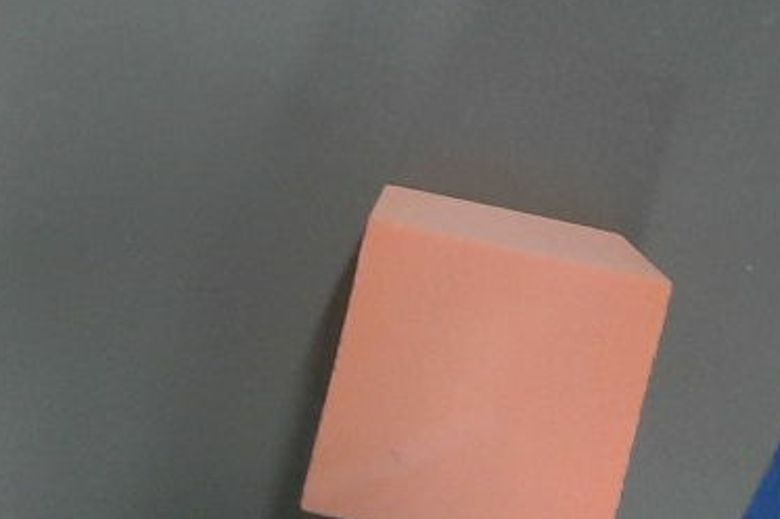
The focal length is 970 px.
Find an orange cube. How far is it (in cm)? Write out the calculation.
Location: (500, 337)
Opposite edges: (341, 343), (638, 414)
Apparent size = sqrt((638 - 341)^2 + (414 - 343)^2) = 305 px
Physical size: about 6.1 cm
Distance from the camera = focal length * physical size / apparent size = 970 * 6.1 / 305 = 19.4 cm
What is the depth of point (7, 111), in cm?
24.9
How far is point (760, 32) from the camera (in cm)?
25.3
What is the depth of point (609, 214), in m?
0.254
